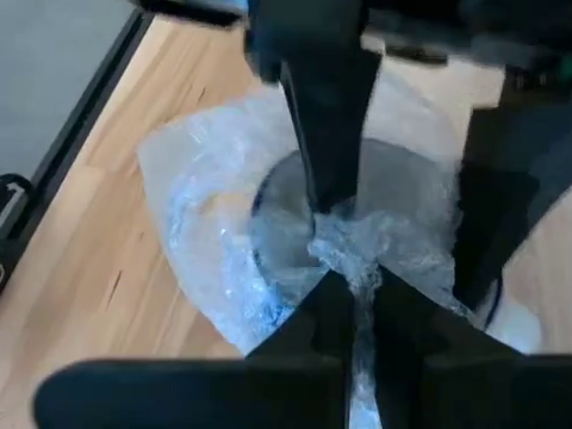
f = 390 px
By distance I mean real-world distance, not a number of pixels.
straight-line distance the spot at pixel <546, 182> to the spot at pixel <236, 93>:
25 centimeters
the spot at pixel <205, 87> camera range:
31 centimeters
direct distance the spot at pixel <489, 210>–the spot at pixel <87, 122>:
28 centimeters
